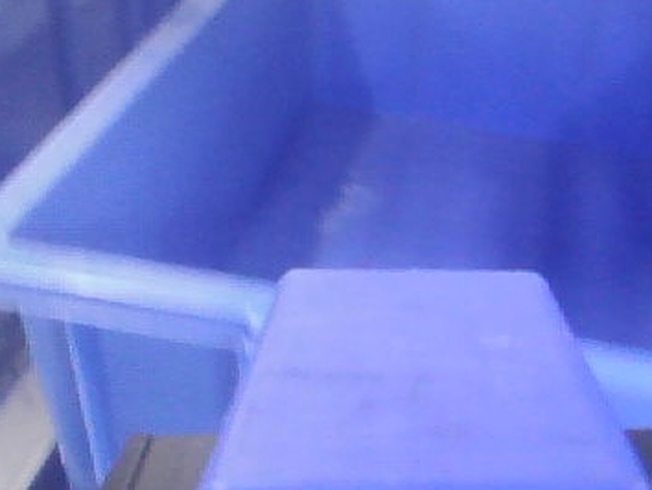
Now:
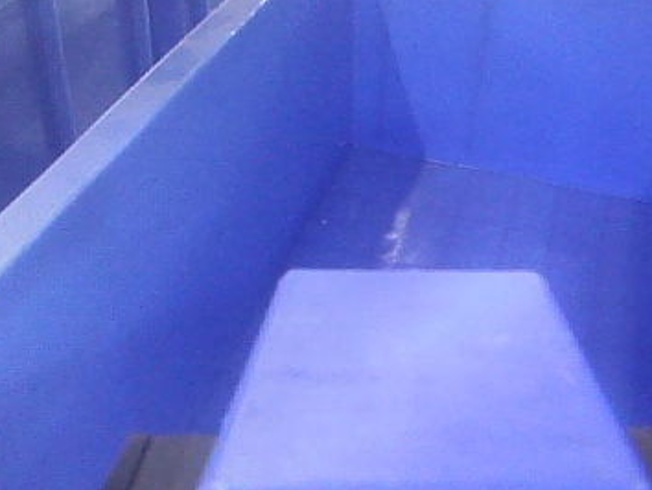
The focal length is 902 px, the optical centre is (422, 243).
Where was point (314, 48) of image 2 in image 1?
[282, 17]
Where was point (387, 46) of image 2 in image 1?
[340, 19]
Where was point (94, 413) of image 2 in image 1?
hidden
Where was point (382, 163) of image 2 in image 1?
[337, 117]
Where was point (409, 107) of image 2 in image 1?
[359, 70]
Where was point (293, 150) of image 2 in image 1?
[269, 98]
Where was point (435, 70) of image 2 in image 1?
[380, 38]
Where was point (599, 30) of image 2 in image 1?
[510, 2]
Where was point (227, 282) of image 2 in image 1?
[224, 195]
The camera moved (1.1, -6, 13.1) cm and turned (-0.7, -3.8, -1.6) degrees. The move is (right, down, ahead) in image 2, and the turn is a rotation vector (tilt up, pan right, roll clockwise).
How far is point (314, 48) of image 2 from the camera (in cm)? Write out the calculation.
In image 1: (282, 17)
Lens distortion: small
Corrected for the turn = (282, 17) rotated by (0.7, 3.8, 1.6) degrees = (349, 4)
Disparity in y = 4 - 48 = -44 px
Pixels from centre = 4 - 243 = -239 px
Depth = (focal length · move down - pixels from centre · move ahead) / disparity = (902 · (-6) - (-239) · 13.1) / (-44) = (-5412 - (-3130.9)) / (-44) = -2281.1 / (-44) = 51.8 cm
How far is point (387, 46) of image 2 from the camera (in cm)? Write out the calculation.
In image 1: (340, 19)
Lens distortion: small
Corrected for the turn = (340, 19) rotated by (0.7, 3.8, 1.6) degrees = (406, 7)
Disparity in y = 7 - 46 = -39 px
Pixels from centre = 7 - 243 = -236 px
Depth = (focal length · move down - pixels from centre · move ahead) / disparity = (902 · (-6) - (-236) · 13.1) / (-39) = (-5412 - (-3091.6)) / (-39) = -2320.4 / (-39) = 59.5 cm
